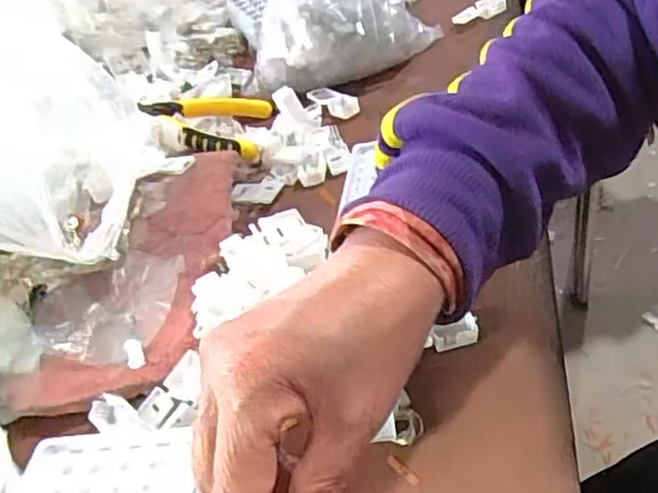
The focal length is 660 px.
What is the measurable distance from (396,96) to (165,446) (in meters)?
0.362

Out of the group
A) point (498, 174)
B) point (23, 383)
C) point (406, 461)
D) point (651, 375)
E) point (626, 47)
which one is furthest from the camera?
point (651, 375)

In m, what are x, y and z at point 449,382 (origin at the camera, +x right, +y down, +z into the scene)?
(0.068, 0.076, 0.358)

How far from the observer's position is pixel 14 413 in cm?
41.2

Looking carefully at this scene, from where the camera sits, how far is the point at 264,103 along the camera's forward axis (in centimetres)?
61.0

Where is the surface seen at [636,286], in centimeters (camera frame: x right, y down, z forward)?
(62.6, 8.1, 125.4)

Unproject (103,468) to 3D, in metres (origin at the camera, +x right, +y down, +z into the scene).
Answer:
(-0.112, 0.114, 0.350)

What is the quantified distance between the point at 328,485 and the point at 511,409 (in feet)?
0.477

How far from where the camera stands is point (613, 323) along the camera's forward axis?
3.943 ft

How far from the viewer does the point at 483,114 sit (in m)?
0.279

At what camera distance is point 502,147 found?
0.272 m

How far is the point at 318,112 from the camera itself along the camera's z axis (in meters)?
0.590

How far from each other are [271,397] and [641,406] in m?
1.029

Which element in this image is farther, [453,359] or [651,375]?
[651,375]

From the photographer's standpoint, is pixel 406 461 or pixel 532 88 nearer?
pixel 532 88

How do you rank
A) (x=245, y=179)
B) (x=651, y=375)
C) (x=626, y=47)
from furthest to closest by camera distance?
(x=651, y=375) → (x=245, y=179) → (x=626, y=47)

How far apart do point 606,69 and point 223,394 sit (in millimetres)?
229

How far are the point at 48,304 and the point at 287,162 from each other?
0.199m

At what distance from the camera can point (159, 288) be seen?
0.438 m

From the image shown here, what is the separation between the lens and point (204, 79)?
25.61 inches

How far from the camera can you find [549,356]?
358 mm

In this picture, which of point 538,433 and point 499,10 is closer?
point 538,433

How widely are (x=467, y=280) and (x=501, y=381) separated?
0.124m
